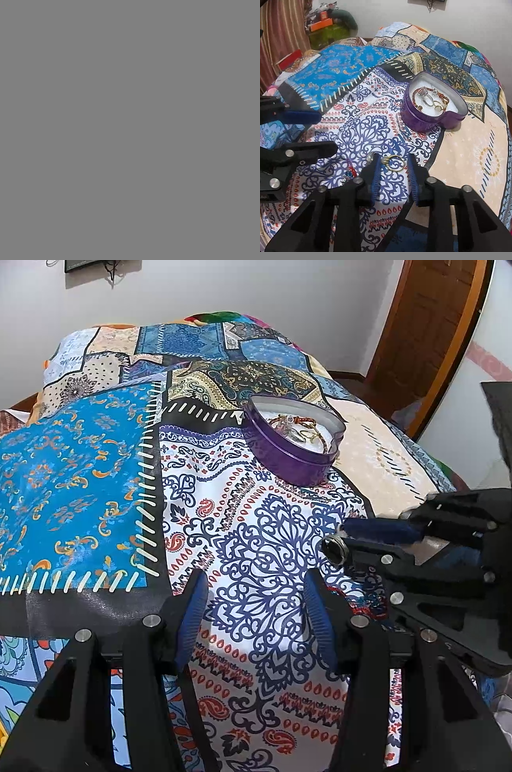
- What distance separates the purple heart-shaped tin located at column 431, row 108 from the camera? Report lengths in m.
- 0.15 m
- Calculate the distance from the purple heart-shaped tin located at column 431, row 108 to the patchwork bedspread located at column 464, row 151. Report lengths in m.
- 0.08 m
- How far do you reckon the spot at pixel column 412, row 135 is from the spot at pixel column 354, row 72? Report lengths in m.
- 0.17 m
- Give the depth of the patchwork bedspread located at column 464, row 151 relative to the camera. Report lengths in m.
- 0.15 m
- Depth ordering question: the spot at pixel column 385, row 222 in front of the spot at pixel column 353, row 140 relative to the camera?
- yes
- Say the depth of the spot at pixel column 412, row 135. Report lengths in m.
- 0.15 m
- Which is nearer to us in this shot, the spot at pixel column 327, row 50 or the spot at pixel column 354, row 72?
- the spot at pixel column 354, row 72
- Need depth of the spot at pixel column 417, row 102 from the camera. Report lengths in m.
- 0.15 m
